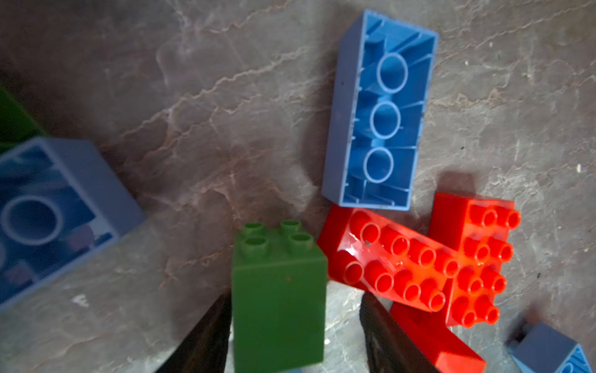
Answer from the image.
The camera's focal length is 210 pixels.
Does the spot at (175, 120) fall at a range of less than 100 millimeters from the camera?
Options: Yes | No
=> Yes
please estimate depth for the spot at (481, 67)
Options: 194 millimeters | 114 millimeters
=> 114 millimeters
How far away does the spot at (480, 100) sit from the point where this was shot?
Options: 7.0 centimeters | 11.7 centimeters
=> 11.7 centimeters
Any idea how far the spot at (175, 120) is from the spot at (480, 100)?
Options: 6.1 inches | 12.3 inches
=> 6.1 inches
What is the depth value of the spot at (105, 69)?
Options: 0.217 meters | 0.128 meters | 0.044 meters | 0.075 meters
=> 0.075 meters
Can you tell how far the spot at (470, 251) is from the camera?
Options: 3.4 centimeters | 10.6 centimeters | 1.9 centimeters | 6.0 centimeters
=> 10.6 centimeters
